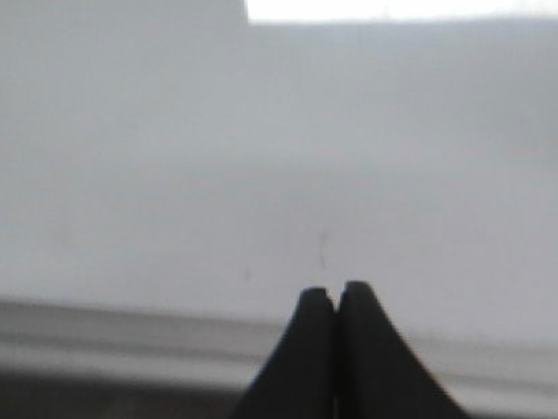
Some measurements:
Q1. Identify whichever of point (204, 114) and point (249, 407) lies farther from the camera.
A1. Point (204, 114).

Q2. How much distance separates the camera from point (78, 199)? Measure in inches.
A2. Around 8.3 inches.

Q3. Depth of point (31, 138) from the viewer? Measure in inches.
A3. Around 8.5 inches.

